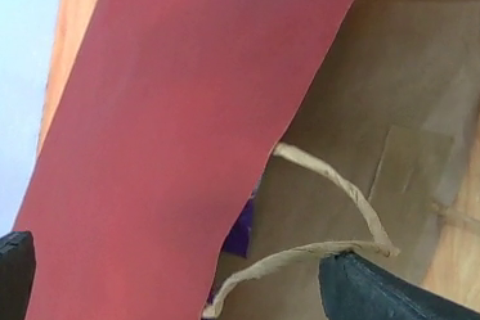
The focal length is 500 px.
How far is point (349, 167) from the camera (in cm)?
33.7
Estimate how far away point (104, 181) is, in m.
0.30
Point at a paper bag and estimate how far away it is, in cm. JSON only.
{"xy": [322, 22], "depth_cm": 20.1}
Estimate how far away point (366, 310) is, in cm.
11.1
